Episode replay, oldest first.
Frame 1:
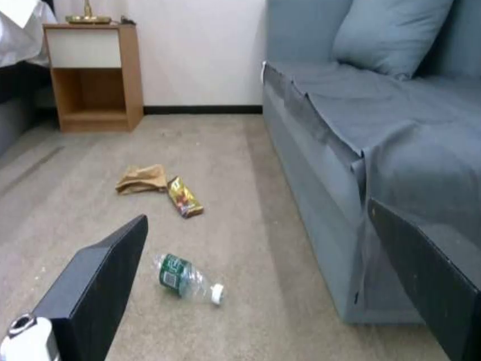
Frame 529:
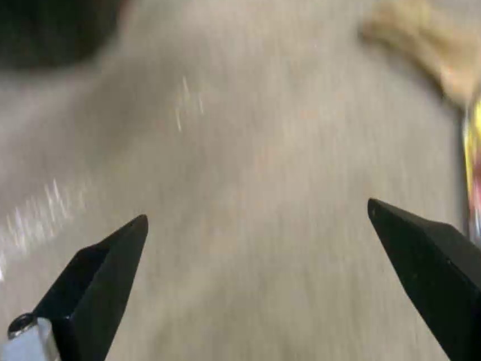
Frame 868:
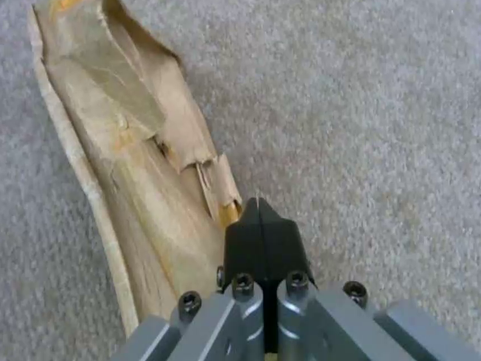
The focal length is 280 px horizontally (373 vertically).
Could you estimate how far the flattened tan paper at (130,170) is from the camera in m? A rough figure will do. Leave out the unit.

0.1

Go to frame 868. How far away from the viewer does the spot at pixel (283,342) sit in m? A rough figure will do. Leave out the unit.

0.1

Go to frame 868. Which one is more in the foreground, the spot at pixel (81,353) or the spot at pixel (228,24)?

spot at pixel (81,353)

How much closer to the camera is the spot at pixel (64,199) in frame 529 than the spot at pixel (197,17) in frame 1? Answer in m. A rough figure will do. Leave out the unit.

1.4

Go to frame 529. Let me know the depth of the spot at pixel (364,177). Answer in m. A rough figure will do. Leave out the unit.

0.4

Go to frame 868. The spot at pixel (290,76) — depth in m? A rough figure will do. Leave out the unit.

0.2

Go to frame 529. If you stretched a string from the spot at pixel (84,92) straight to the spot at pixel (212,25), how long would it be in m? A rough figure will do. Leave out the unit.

0.2

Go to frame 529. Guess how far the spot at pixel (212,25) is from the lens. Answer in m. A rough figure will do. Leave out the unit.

0.5

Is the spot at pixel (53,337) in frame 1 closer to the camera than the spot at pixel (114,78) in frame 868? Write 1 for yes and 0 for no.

1

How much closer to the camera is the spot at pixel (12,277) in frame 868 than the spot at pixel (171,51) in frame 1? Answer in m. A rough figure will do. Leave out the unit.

1.7

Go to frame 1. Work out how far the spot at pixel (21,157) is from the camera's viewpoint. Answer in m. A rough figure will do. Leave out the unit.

1.3

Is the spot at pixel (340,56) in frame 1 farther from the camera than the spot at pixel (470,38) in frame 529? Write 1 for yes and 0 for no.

1

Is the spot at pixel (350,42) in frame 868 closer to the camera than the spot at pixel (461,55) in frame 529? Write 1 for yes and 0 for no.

1

